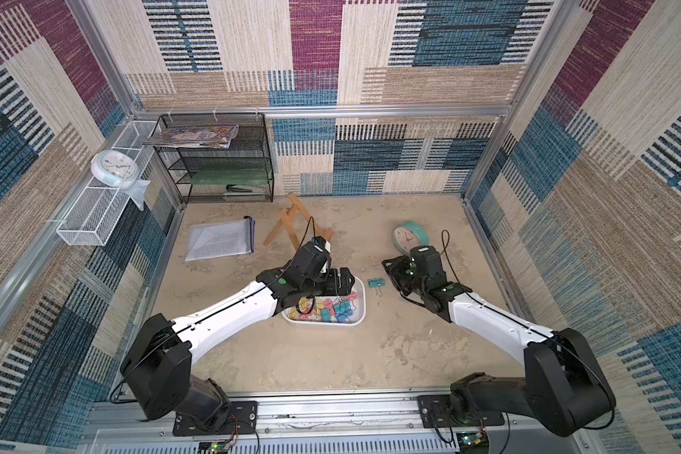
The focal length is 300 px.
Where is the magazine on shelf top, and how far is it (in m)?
(183, 136), 0.884 m
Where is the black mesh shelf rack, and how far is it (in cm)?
(241, 171), 112.2 cm
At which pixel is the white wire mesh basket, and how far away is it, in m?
(91, 220), 0.714 m
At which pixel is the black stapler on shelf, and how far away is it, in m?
(233, 188), 1.128 m
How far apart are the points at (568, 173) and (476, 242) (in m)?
0.38
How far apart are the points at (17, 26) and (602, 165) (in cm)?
125.8
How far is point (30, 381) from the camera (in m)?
0.60
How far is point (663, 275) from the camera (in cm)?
57.2
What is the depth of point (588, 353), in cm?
44.1
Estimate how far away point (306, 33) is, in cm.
79.0
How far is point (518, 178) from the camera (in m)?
0.96
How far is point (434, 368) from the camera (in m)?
0.82
